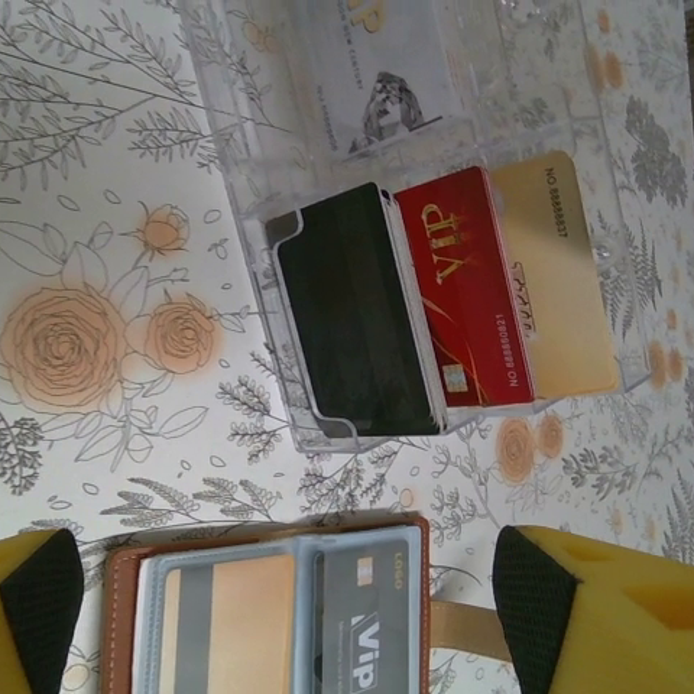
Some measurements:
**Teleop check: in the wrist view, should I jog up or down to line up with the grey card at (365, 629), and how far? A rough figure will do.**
The grey card at (365, 629) is 5 inches down.

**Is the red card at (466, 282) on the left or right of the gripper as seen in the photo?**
It's right for the red card at (466, 282).

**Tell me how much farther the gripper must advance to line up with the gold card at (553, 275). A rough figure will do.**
5 inches more.

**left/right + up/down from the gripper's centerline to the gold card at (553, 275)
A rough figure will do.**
Move 4 inches right and 0 inches up to align with the gold card at (553, 275).

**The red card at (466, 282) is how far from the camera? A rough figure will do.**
The red card at (466, 282) sits about 8 inches away.

